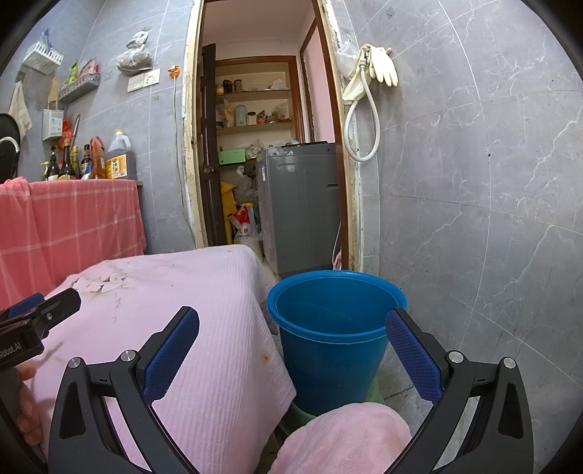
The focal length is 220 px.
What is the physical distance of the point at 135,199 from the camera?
0.710 m

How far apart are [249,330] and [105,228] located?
606mm

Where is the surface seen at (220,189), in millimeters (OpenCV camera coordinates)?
(-531, -417, 1641)

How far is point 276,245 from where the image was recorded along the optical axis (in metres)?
1.342

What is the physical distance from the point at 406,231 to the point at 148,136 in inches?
45.43

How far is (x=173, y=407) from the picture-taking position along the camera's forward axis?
121 millimetres

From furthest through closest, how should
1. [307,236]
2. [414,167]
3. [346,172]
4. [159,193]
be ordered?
[307,236] > [346,172] > [159,193] > [414,167]

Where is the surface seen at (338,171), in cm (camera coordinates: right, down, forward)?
(24.6, -35.9, 105.7)

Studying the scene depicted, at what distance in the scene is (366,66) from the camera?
0.671 m

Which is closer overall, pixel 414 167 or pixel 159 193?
pixel 414 167

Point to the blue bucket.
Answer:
(333, 339)

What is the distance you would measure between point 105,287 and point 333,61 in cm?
123.8

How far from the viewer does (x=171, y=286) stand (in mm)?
290

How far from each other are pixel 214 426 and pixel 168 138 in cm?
98.3

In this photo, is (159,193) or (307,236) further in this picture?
(307,236)

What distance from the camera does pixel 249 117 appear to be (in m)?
1.964

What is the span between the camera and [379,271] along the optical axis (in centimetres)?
106.4

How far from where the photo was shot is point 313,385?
0.356m
